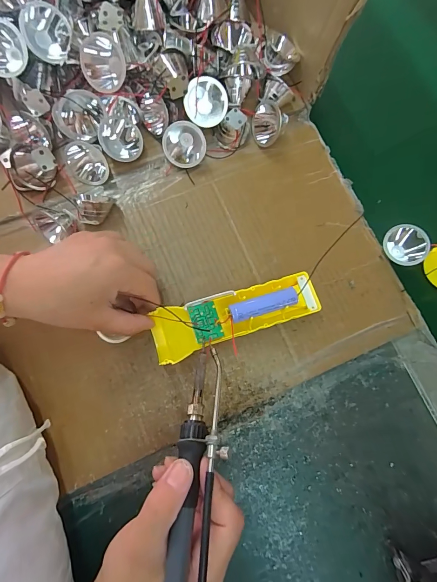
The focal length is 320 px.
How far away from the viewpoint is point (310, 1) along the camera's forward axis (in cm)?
29.6

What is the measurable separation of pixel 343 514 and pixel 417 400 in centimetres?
12.5

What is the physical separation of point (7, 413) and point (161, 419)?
12.4 centimetres

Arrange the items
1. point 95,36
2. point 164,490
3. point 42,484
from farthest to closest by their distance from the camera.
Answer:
point 95,36, point 42,484, point 164,490

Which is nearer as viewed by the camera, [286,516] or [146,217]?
[286,516]

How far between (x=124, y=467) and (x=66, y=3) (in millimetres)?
452

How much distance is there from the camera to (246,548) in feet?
0.91

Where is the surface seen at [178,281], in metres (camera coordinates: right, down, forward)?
(-0.041, -0.009, 0.322)

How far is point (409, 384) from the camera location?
0.30 metres

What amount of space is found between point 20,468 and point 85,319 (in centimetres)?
11.2

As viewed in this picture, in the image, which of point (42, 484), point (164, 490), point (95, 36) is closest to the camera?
point (164, 490)

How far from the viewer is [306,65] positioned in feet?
1.07

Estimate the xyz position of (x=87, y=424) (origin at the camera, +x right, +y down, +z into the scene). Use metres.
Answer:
(-0.120, 0.123, 0.291)

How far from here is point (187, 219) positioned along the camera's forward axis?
1.101 feet

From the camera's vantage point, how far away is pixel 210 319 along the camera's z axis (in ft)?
0.95

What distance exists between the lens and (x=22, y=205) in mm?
317

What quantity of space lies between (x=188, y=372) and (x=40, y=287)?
0.495 feet

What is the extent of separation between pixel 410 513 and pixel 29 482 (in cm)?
31.5

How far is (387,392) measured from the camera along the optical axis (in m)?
0.30

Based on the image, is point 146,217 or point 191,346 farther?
point 146,217

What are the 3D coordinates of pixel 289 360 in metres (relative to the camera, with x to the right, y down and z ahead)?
(0.069, 0.067, 0.308)

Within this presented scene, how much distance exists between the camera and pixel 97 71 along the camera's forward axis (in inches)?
11.06

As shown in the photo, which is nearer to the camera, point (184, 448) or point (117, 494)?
point (184, 448)
